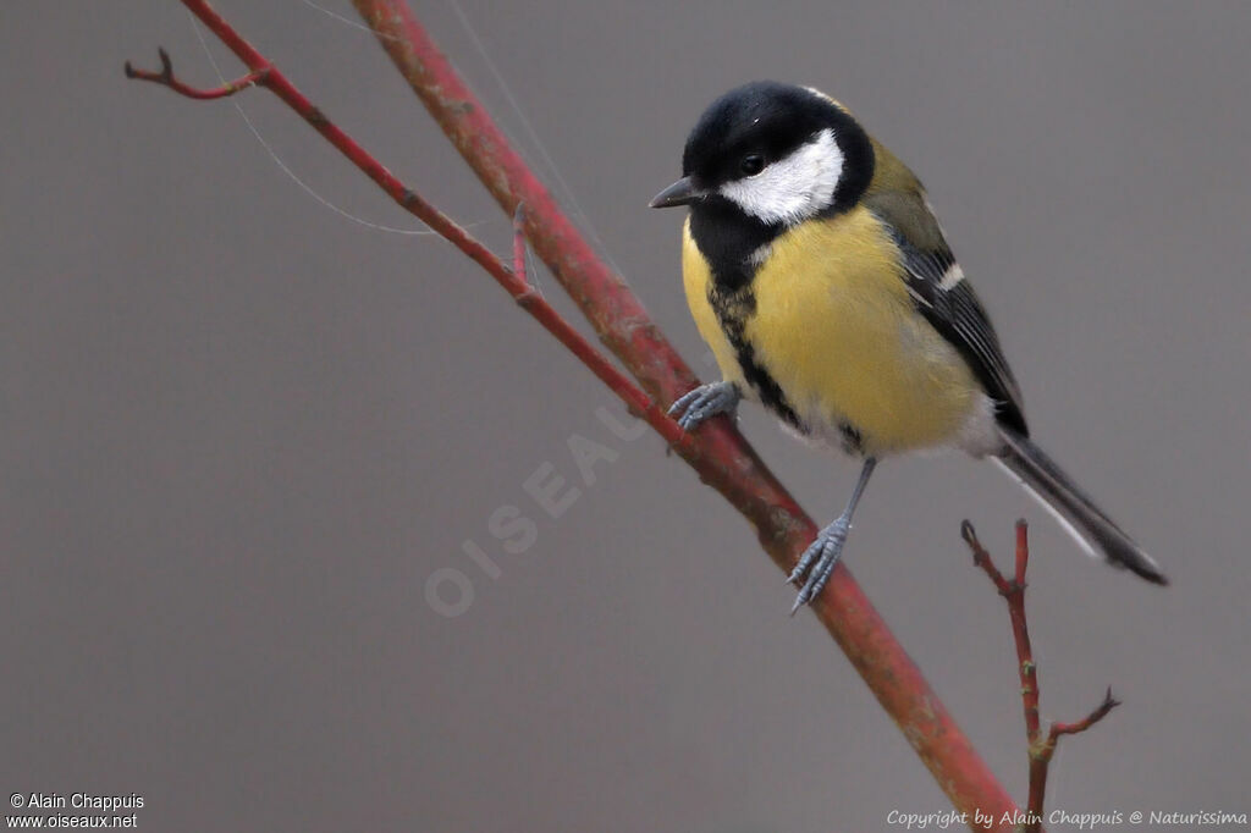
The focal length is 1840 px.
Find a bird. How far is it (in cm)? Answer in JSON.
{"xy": [848, 310], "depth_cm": 35.0}
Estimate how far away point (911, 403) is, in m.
0.363
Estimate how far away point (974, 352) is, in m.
0.380
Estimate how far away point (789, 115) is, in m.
0.346
